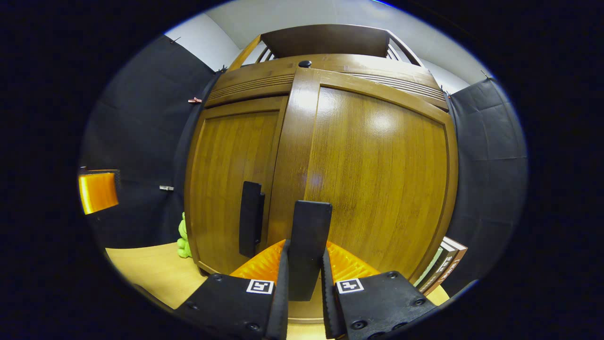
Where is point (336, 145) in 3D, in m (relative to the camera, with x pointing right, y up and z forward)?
(0.036, 0.034, 0.159)

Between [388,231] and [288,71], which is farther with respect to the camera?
[288,71]

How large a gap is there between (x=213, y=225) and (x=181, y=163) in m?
0.753

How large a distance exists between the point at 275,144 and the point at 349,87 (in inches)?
5.93

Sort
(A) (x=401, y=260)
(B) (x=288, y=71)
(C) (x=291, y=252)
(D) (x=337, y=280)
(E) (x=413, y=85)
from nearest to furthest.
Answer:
(D) (x=337, y=280) → (C) (x=291, y=252) → (A) (x=401, y=260) → (E) (x=413, y=85) → (B) (x=288, y=71)

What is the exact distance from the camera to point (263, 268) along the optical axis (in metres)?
0.079

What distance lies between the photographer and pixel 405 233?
0.140m

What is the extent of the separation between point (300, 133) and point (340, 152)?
0.162 ft

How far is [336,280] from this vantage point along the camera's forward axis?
0.210 feet

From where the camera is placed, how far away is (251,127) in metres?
0.257

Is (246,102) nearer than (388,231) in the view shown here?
No

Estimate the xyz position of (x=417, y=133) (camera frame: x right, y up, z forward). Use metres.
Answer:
(0.147, 0.058, 0.146)

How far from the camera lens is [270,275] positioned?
71 millimetres

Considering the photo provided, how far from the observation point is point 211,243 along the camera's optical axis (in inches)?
10.73

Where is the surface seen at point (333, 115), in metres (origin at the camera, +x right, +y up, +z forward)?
(0.036, 0.076, 0.161)

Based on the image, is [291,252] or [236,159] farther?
[236,159]

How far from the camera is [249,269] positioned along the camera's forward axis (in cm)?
7.5

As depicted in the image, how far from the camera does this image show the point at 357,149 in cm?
15.6

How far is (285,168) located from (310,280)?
12.4cm

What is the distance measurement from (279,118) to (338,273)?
25.1 cm

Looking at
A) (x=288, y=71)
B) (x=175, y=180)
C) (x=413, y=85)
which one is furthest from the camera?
(x=175, y=180)

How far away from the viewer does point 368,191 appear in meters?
0.151

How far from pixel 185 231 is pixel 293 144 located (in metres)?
0.551
